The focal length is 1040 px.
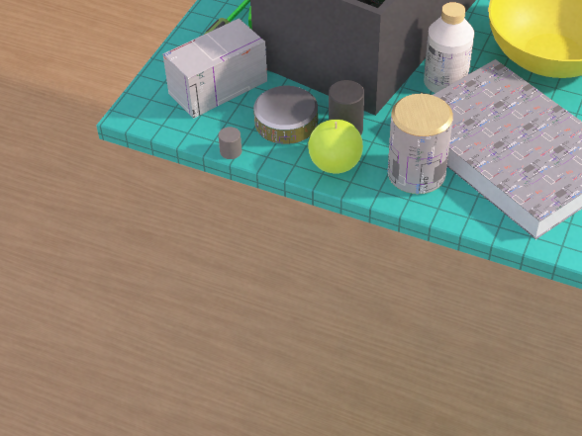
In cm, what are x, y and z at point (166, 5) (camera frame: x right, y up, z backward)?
(-34.7, 59.5, -291.5)

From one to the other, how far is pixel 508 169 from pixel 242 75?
0.384 metres

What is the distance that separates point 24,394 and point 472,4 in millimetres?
1177

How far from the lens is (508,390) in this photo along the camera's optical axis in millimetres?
2072

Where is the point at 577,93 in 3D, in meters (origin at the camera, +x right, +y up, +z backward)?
(0.394, 0.171, -1.431)

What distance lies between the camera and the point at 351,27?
1326 millimetres

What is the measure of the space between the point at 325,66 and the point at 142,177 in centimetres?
115.2

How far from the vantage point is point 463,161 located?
51.65 inches

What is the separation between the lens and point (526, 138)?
1.328 metres

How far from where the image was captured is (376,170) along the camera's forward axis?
1344 mm

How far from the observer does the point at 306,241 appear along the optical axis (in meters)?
2.337

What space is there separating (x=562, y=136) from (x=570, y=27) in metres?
0.258

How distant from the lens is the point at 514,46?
4.571ft

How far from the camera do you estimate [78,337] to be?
218.1 centimetres
